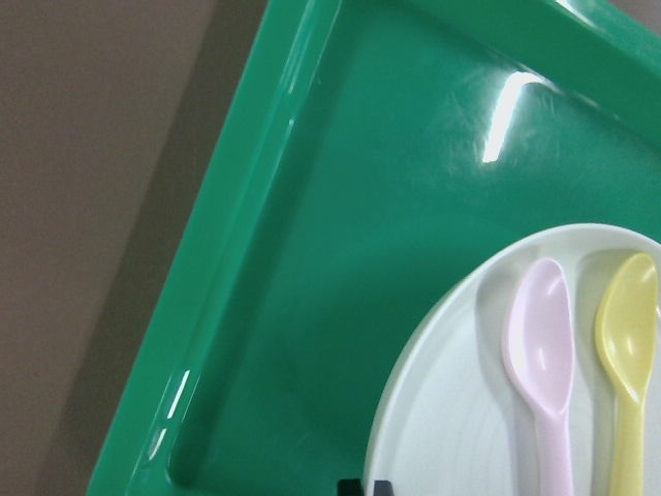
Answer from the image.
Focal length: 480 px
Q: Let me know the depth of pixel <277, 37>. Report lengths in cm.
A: Roughly 17.0 centimetres from the viewpoint.
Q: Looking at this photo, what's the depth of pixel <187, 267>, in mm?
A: It's about 166 millimetres away.
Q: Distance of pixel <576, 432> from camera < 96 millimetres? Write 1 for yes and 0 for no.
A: 0
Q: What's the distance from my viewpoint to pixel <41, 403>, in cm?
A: Roughly 17.7 centimetres from the viewpoint.
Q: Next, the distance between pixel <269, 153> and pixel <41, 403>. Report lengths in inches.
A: I'd say 4.9 inches.
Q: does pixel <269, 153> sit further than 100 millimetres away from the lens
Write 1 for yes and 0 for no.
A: 1
